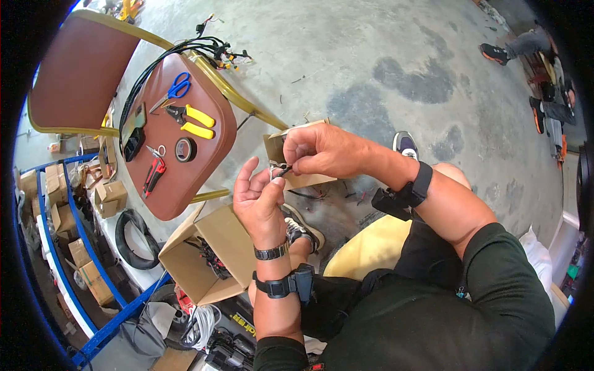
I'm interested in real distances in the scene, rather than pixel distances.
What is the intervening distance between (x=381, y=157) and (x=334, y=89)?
58.4 cm

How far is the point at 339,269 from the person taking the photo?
1.707 feet

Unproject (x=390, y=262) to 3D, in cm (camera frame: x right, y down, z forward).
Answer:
(24.3, 20.2, 45.3)

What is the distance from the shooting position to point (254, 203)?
0.901ft

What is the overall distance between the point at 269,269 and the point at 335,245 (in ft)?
1.88

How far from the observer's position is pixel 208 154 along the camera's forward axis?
0.35 m

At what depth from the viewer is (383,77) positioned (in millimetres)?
633

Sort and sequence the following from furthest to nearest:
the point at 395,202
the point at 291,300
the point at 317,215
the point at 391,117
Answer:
1. the point at 317,215
2. the point at 391,117
3. the point at 291,300
4. the point at 395,202

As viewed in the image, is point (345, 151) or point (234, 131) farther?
point (234, 131)

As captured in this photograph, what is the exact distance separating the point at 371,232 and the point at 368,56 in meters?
0.70

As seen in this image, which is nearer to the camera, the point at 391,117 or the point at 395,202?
the point at 395,202

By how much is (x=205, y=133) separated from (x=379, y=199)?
0.34 metres

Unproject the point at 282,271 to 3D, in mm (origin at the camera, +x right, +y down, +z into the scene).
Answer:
(-33, 142, 303)

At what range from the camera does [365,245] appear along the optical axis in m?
0.51

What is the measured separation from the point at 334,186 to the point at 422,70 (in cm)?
66.9

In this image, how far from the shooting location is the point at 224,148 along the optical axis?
14.43 inches

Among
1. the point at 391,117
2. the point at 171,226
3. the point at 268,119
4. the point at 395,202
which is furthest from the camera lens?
the point at 171,226

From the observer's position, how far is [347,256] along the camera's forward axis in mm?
524

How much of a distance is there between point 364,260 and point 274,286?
304 millimetres

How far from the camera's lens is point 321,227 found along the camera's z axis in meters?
0.82

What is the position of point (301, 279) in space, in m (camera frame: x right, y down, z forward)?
(-0.001, 0.157, 0.303)

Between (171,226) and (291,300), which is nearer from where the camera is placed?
(291,300)

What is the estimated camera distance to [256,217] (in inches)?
10.56
